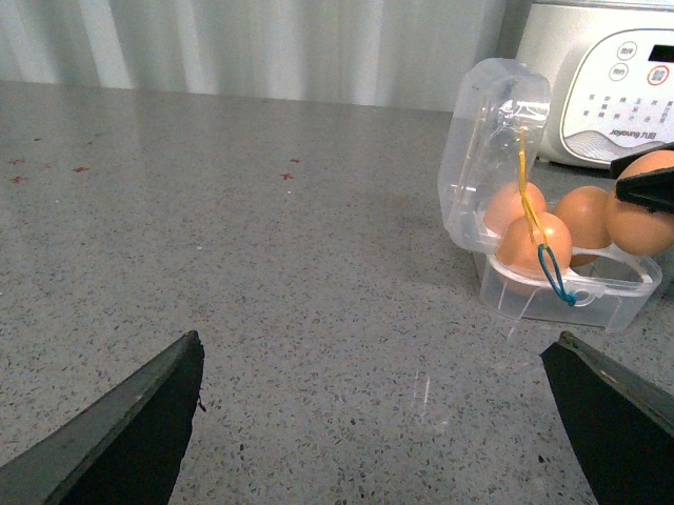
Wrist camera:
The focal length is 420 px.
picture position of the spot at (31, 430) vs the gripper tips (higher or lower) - lower
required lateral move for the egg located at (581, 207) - right
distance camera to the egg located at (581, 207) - 27.7 centimetres
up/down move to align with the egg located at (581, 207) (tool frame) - down by 4.0 centimetres
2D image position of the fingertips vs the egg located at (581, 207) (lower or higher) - lower
